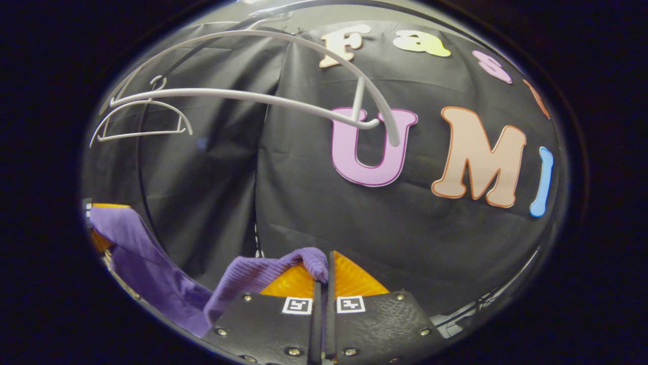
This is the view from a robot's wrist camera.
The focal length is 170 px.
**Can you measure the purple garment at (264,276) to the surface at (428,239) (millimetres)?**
486 mm

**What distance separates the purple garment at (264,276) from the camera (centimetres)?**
10.6 cm

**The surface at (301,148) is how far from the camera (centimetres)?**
59.5 cm

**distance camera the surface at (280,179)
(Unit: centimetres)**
65.4 cm

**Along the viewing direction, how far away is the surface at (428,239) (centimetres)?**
40.3 cm

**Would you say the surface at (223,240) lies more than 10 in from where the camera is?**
yes

